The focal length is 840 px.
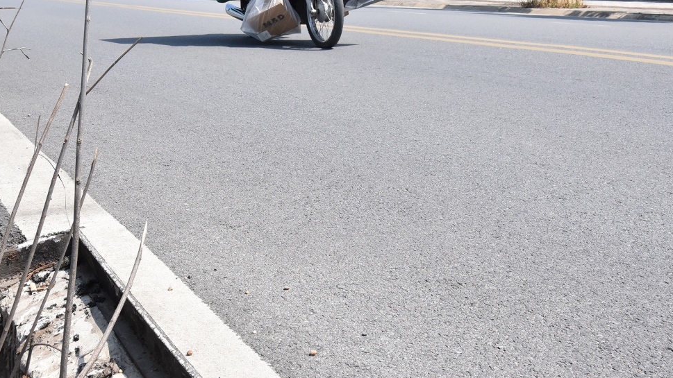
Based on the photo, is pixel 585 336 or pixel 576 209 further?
pixel 576 209

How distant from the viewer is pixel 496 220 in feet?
11.3

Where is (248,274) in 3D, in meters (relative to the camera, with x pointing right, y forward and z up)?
(-0.30, 2.92, -0.30)

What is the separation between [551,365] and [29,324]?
5.33 feet

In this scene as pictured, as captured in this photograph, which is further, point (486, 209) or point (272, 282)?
point (486, 209)

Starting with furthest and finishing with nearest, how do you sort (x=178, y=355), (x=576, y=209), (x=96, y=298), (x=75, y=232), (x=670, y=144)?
(x=670, y=144)
(x=576, y=209)
(x=96, y=298)
(x=178, y=355)
(x=75, y=232)

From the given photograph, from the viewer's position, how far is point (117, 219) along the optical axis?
3.47m

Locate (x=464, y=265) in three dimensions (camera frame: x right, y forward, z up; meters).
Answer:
(0.44, 2.98, -0.26)

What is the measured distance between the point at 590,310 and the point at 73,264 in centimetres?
165

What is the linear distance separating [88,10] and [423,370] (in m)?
1.29

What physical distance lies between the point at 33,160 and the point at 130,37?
10.4 m

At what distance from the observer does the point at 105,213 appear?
11.3ft

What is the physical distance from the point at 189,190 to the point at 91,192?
17.9 inches

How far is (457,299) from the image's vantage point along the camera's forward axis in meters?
2.71

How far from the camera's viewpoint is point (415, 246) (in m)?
3.18

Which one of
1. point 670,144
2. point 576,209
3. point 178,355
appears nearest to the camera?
point 178,355

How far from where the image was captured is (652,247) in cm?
314

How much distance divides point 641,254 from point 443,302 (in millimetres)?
846

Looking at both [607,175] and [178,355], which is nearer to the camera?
[178,355]

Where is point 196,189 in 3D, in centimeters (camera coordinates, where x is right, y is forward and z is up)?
(-67, 396, 0)

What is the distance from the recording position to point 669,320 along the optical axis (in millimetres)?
2554

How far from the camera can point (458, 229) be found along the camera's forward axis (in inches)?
132

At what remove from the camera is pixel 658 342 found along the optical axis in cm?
241
